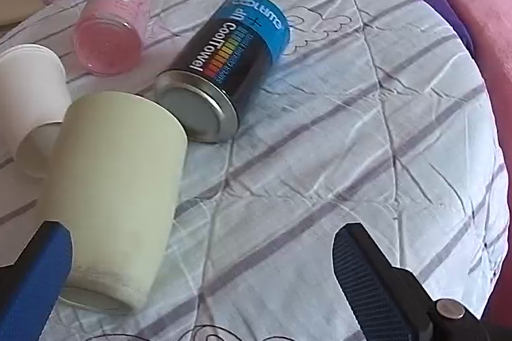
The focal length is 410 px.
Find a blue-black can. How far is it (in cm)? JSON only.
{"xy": [227, 61], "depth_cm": 26.1}
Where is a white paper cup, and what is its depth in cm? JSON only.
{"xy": [27, 100], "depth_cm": 27.3}
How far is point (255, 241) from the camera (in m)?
0.21
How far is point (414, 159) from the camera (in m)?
0.23
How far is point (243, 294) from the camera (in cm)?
19.4
